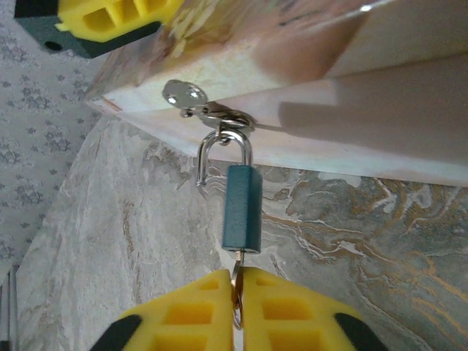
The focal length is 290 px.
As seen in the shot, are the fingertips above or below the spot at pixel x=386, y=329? above
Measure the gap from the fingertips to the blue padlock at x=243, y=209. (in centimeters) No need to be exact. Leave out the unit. 3
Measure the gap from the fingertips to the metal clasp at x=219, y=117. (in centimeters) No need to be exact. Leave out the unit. 6
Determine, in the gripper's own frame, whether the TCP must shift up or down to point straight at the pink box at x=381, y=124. up
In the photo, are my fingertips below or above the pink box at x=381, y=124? below
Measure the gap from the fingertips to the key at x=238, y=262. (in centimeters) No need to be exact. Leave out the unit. 1
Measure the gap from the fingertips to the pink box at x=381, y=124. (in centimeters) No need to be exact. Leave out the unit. 6
